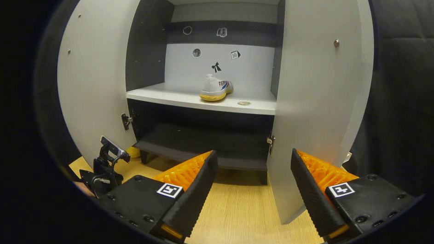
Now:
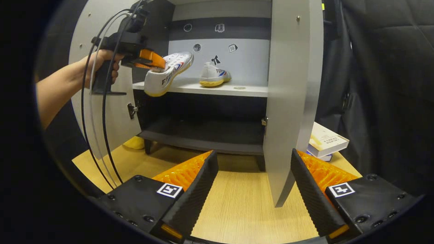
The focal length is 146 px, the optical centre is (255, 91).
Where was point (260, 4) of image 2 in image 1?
[267, 8]
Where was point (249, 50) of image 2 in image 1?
[253, 58]
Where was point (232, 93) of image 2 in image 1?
[235, 110]
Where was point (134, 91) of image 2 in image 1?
[128, 100]
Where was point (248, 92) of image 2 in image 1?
[253, 109]
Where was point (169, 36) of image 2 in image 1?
[167, 38]
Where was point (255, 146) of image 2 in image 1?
[258, 162]
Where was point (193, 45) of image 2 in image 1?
[193, 50]
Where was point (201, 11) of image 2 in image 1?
[203, 13]
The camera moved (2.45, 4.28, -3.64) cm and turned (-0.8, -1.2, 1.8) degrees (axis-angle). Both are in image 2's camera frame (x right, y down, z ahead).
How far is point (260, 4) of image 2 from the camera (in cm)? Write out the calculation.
In image 1: (267, 8)
Lens distortion: too large to triangulate
Estimated depth ≈ 56.6 cm
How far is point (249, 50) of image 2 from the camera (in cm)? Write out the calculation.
In image 1: (253, 58)
Lens distortion: too large to triangulate
Estimated depth ≈ 62.2 cm
